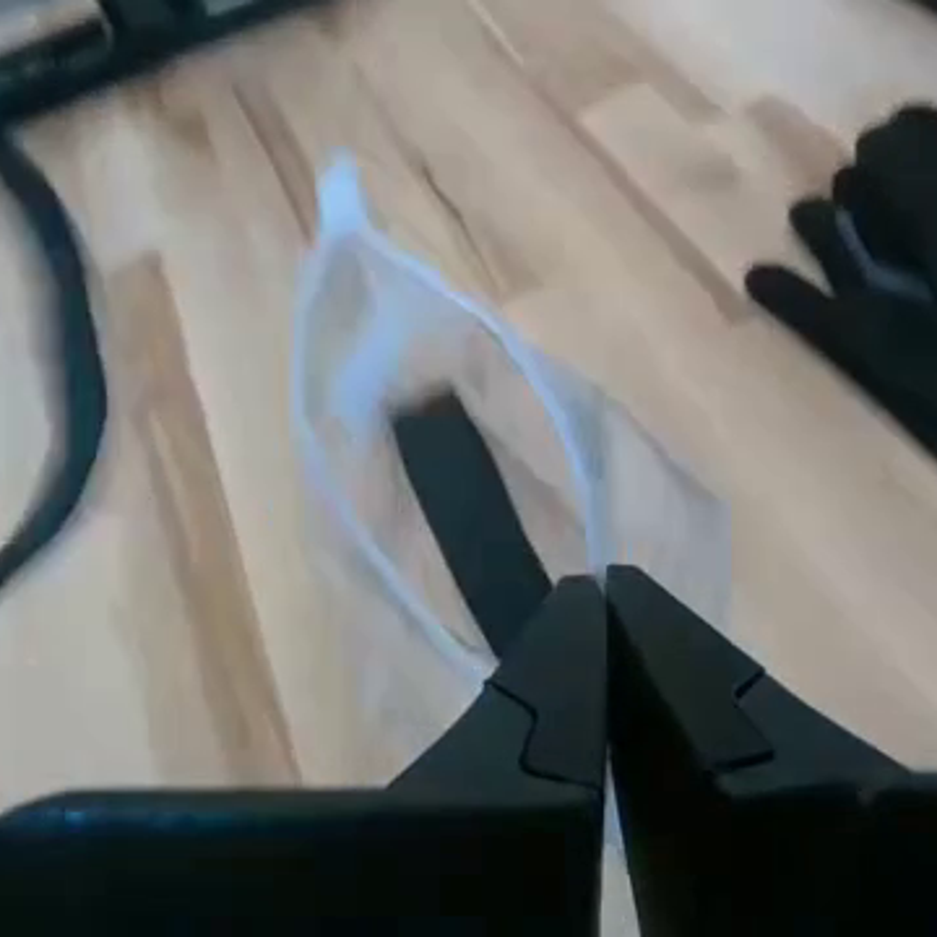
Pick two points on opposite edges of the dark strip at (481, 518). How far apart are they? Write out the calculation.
Actual span ≈ 3.1 cm
Opposite edges: (435, 540), (513, 505)
Span in pixels = √((513 − 435)² + (540 − 505)²) = 85 px
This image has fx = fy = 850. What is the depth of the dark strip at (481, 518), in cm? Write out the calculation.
Distance = focal length × actual span ÷ span in pixels = 850 × 3.1 ÷ 85 = 31.0 cm
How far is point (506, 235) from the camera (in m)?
0.391
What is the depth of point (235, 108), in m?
0.505
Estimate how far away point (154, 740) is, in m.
0.278
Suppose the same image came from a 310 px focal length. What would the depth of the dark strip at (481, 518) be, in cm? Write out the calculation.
Distance = focal length × actual span ÷ span in pixels = 310 × 3.1 ÷ 85 = 11.3 cm
